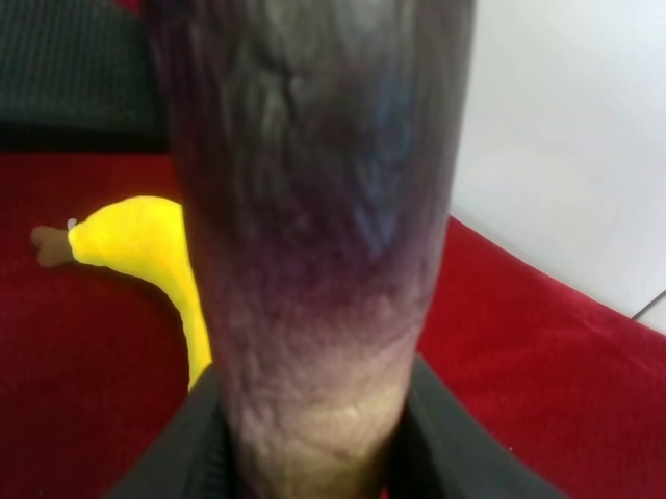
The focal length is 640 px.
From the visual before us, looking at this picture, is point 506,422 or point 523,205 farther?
point 523,205

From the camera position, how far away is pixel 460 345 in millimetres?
398

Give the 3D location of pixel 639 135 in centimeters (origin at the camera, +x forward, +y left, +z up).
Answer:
(38.2, -17.8, 7.6)

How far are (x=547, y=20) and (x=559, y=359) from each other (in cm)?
20.5

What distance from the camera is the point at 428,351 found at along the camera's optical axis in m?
0.391

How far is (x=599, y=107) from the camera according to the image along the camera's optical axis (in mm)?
386

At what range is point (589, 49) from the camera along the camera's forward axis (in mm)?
369

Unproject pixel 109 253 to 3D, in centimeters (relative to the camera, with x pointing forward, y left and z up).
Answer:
(35.7, 12.8, 0.6)

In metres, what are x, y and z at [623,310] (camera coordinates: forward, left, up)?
(0.453, -0.200, -0.033)

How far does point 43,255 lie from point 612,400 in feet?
1.155

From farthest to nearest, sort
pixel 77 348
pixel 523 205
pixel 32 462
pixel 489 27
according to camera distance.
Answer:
pixel 523 205 > pixel 489 27 > pixel 77 348 > pixel 32 462

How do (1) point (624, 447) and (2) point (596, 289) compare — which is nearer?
(1) point (624, 447)

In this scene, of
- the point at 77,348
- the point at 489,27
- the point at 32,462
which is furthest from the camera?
the point at 489,27

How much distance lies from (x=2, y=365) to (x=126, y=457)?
0.084m

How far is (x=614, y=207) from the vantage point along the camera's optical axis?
0.420 meters

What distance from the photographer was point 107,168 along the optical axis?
1.384 ft

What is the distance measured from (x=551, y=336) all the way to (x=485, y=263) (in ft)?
0.210

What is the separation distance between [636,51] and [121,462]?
349mm

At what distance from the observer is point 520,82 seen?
0.407 metres

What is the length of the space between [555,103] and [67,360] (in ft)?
1.064

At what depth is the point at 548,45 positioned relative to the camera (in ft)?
1.252

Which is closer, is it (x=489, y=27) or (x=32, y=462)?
(x=32, y=462)

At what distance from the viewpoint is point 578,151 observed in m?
0.413
